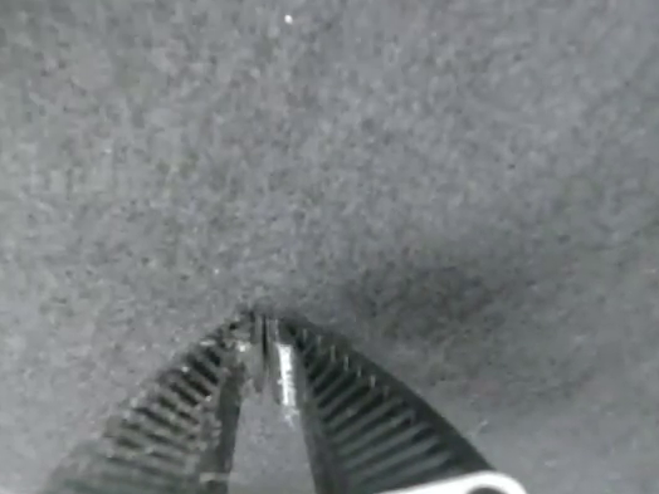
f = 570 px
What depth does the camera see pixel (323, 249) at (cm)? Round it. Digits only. 11
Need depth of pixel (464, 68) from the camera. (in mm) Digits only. 90
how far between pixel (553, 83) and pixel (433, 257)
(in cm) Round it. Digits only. 4
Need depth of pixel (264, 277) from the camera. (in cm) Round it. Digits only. 11
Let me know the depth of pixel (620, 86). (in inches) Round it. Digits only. 4
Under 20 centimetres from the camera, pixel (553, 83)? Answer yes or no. yes
